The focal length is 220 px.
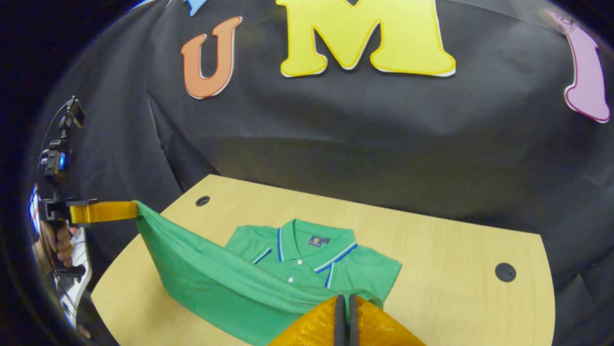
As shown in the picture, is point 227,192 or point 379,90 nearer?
point 379,90

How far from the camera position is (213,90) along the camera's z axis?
55.6cm

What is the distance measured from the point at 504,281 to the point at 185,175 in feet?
3.88

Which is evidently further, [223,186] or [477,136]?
[223,186]

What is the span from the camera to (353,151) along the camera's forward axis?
454 millimetres

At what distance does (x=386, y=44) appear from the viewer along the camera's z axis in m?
0.30

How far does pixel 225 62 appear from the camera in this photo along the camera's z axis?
487 mm

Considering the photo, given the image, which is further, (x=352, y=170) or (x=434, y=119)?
(x=352, y=170)

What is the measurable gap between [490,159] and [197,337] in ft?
2.21

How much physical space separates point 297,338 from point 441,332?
1.007 feet

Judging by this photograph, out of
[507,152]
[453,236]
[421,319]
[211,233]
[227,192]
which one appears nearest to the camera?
[421,319]

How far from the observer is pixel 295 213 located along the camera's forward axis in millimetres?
542

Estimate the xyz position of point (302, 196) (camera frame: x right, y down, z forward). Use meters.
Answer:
(-0.013, 0.073, 0.603)

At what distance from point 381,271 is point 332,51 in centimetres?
48.5

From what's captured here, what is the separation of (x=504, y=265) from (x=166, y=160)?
119.3cm

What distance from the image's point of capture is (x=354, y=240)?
1.375 feet

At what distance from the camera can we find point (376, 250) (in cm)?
39.3

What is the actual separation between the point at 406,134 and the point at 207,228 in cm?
55.0

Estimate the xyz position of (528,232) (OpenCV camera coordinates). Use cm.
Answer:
(55.2, 14.5, 30.6)

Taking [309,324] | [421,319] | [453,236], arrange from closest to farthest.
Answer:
1. [309,324]
2. [421,319]
3. [453,236]

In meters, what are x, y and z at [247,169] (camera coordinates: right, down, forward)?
(-0.188, -0.017, 0.673)

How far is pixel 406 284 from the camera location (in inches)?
11.99

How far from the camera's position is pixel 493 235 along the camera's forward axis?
1.115 feet
